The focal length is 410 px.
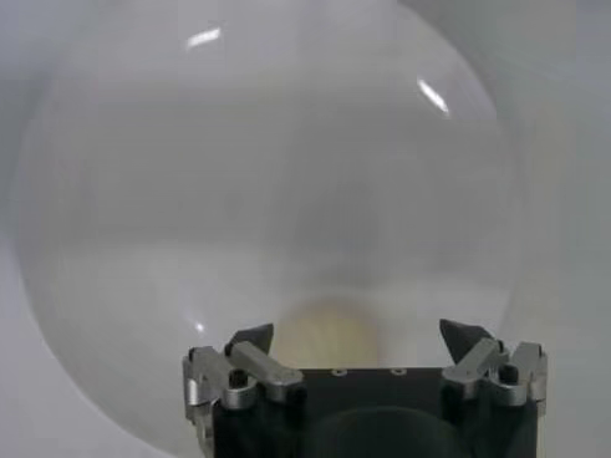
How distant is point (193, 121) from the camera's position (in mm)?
267

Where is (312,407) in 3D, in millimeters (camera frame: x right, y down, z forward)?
(3, 63, 144)

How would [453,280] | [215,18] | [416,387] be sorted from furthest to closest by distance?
[453,280] > [215,18] > [416,387]

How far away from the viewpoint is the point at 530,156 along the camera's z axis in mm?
304

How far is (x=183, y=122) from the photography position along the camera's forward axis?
26.6 cm

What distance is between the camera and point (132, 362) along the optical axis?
0.884 ft

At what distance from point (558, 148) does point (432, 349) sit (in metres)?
0.185

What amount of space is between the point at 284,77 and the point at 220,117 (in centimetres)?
4.9

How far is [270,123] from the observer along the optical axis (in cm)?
27.3

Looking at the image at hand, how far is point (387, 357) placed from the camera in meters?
0.289

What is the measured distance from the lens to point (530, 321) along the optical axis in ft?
1.016

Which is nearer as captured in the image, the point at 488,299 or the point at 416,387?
the point at 416,387

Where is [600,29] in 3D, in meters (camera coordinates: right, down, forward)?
(0.235, -0.159, 0.308)

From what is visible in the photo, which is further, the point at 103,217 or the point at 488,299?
the point at 488,299

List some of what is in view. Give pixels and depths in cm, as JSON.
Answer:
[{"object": "bun", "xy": [331, 339], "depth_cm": 28.5}, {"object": "plate", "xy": [264, 176], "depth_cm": 27.5}]

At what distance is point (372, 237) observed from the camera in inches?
11.21

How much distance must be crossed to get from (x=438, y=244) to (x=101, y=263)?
0.224 m

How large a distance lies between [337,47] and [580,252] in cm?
24.8
